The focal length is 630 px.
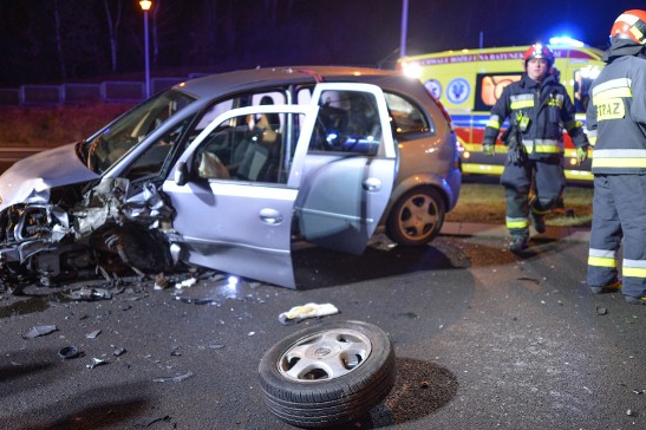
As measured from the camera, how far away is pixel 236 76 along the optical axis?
19.4 feet

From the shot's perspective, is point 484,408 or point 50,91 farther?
point 50,91

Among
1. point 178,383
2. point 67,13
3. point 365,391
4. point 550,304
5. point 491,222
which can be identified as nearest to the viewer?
point 365,391

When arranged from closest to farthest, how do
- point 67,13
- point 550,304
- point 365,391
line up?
point 365,391
point 550,304
point 67,13

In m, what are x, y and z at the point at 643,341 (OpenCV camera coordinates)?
(2.08, 0.83, 4.07)

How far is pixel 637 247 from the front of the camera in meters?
4.57

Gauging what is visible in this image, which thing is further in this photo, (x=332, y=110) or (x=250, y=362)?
(x=332, y=110)

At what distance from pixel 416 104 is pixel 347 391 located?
3.84 m

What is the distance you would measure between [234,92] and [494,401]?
3.43 m

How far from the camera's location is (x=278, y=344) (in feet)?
12.2

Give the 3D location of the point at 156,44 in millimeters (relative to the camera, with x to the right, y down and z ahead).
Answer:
(-10634, -10900, 40415)

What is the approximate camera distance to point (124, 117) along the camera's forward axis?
20.0ft

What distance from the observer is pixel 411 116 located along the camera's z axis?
626 centimetres

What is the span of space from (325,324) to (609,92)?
278 centimetres

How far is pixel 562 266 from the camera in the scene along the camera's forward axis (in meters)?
5.81

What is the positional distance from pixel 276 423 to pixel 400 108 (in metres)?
3.83

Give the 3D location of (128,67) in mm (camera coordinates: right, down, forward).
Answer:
(-12764, -9632, 41452)

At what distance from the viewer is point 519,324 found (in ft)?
14.7

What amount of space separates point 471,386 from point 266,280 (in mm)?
2115

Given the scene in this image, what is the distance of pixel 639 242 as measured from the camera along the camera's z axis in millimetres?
4553

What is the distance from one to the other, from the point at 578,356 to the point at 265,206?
2443mm

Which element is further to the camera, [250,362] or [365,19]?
[365,19]

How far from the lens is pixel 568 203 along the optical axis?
876 cm
